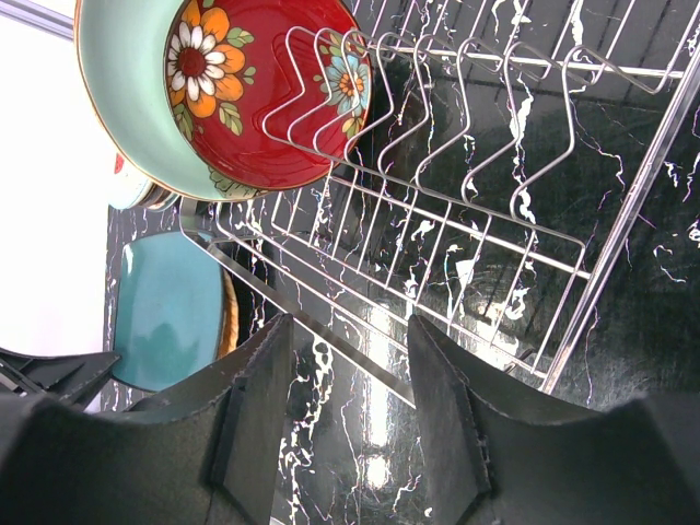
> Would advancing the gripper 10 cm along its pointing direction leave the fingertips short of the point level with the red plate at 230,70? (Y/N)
Y.
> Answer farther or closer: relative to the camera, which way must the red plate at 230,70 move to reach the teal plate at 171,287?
Farther.
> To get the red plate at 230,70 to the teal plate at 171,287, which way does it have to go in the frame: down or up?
Down.
